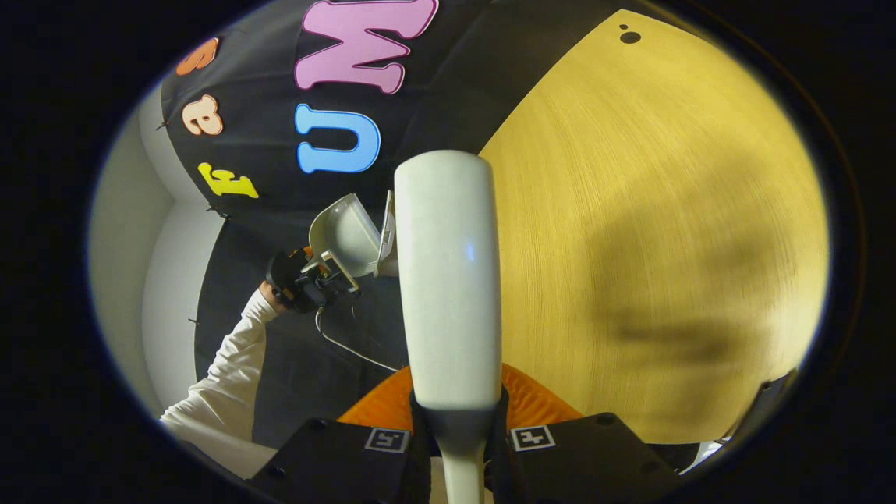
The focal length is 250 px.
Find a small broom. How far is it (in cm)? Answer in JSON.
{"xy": [449, 278], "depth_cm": 8.2}
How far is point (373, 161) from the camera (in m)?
0.735
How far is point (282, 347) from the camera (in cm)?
88.3
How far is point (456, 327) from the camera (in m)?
0.083
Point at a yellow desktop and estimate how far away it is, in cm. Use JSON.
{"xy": [651, 231], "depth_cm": 20.4}
